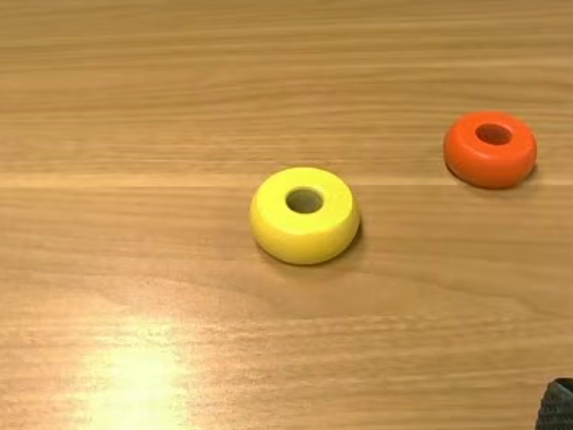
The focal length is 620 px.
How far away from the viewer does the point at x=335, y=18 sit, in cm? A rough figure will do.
43 cm
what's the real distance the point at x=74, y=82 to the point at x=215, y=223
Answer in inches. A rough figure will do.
6 in
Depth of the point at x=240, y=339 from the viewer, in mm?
246 mm
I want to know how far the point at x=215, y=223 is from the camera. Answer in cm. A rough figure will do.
29 cm
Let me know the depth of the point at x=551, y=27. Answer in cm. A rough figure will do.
42 cm
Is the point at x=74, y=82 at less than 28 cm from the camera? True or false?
false
